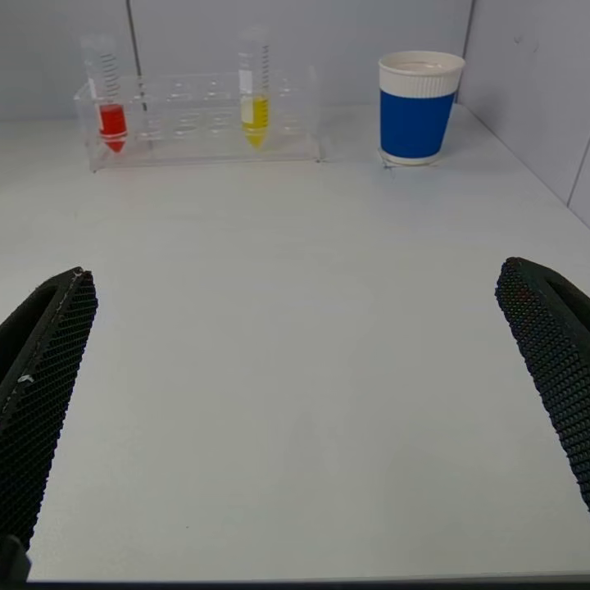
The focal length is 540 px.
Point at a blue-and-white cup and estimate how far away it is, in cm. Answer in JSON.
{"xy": [420, 74], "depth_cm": 46.3}
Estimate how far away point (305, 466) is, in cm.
25.5
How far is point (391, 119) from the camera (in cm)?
50.4
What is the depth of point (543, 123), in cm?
48.2
